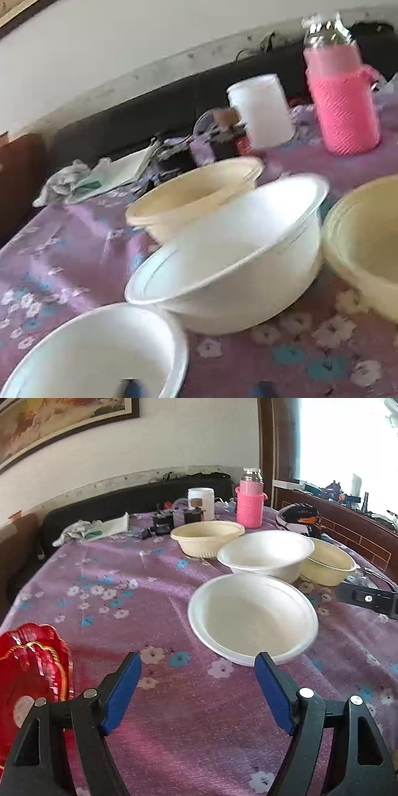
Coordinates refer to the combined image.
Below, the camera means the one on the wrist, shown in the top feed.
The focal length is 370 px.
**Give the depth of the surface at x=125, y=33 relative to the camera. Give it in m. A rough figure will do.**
1.76m.

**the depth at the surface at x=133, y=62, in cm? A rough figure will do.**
182cm.

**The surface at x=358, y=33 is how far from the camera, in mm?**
1450mm.

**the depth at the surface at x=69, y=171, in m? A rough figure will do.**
0.80m.

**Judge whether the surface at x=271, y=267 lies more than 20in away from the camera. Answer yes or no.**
No.

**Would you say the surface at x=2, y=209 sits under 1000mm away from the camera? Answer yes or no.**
No.

